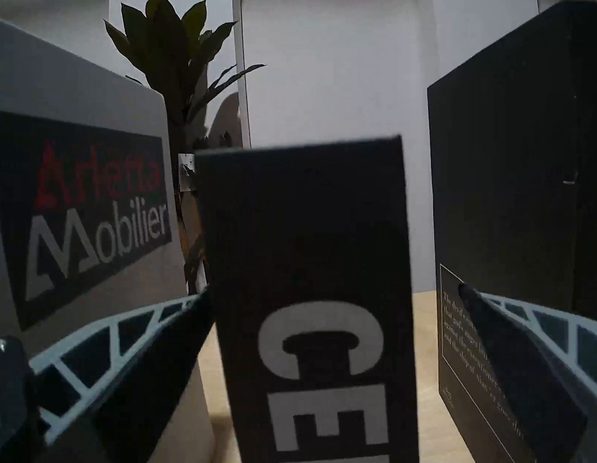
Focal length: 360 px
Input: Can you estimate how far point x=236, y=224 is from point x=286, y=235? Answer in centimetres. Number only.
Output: 1.1
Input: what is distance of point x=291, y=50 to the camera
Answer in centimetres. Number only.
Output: 149.0
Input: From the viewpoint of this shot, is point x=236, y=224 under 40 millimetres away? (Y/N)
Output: N
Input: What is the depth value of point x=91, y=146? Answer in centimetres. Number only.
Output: 15.9
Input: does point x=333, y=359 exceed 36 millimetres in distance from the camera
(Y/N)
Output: Y
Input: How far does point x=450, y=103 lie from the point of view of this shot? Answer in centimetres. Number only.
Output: 21.7
